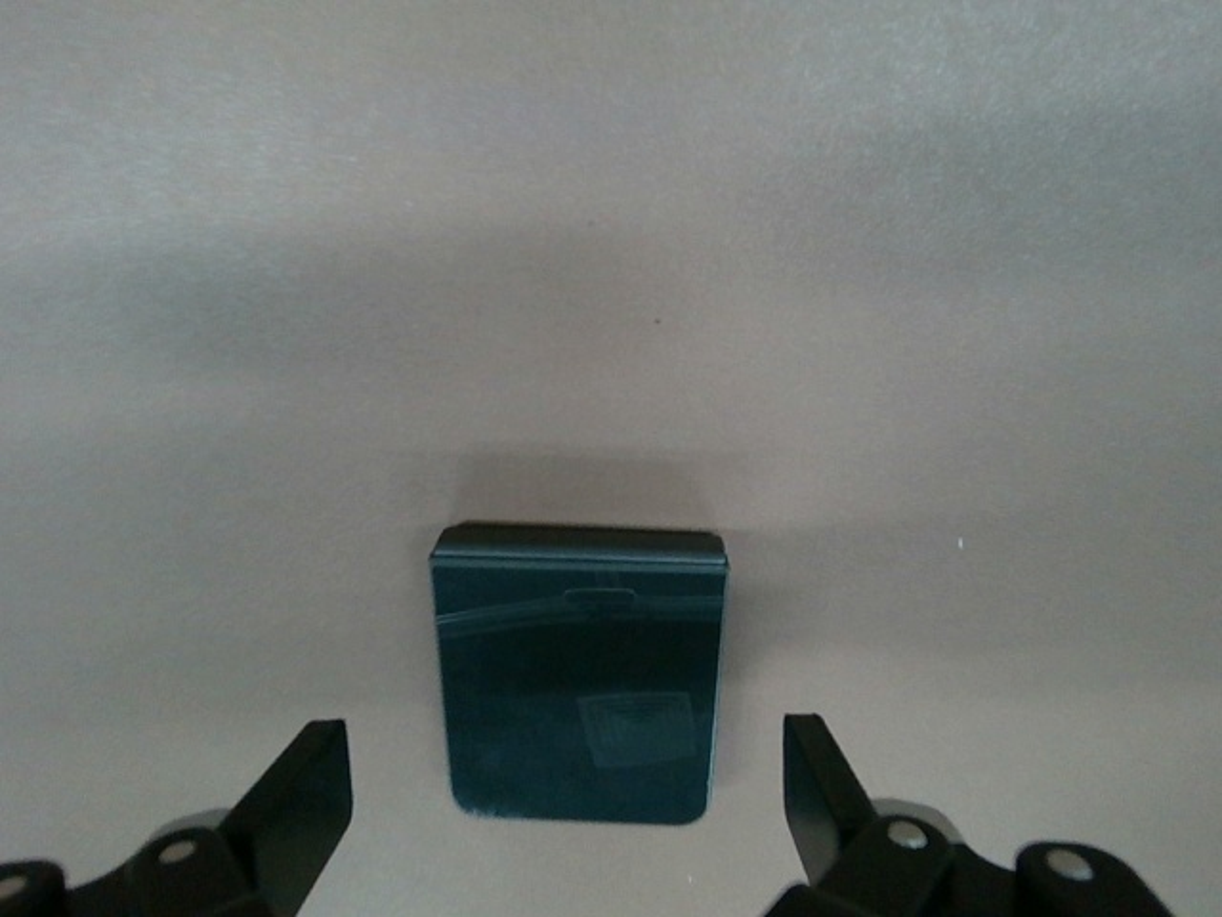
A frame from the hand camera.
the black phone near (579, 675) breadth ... 6.8 centimetres.
